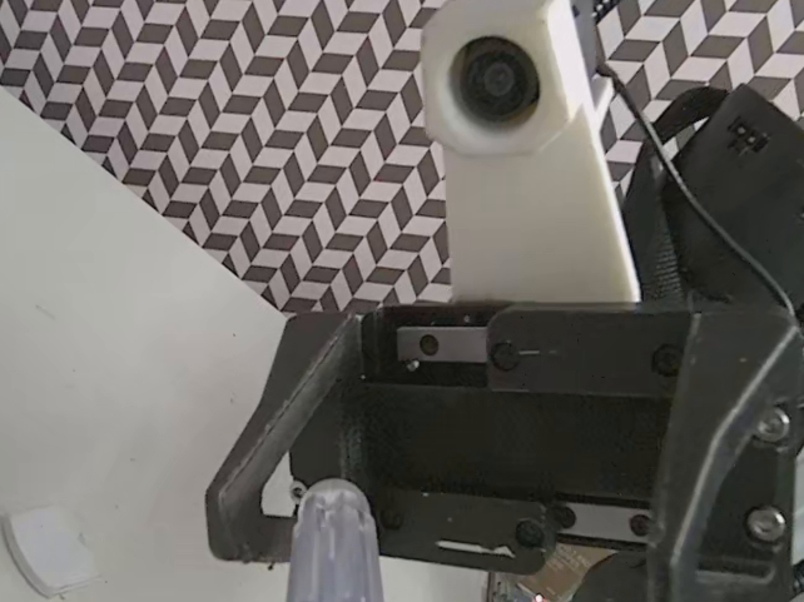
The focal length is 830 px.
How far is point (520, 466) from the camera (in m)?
0.221
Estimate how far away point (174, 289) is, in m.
0.708
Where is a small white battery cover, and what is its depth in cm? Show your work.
Pixel: (48, 552)
Edges: (27, 508), (69, 591)
Size in the image = sqrt((69 - 27)^2 + (591 - 508)^2) = 93 px
Actual size: about 4.7 cm
Depth = focal length * actual size / size in the image = 830 * 4.7 / 93 = 41.9 cm
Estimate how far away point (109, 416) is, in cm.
55.3
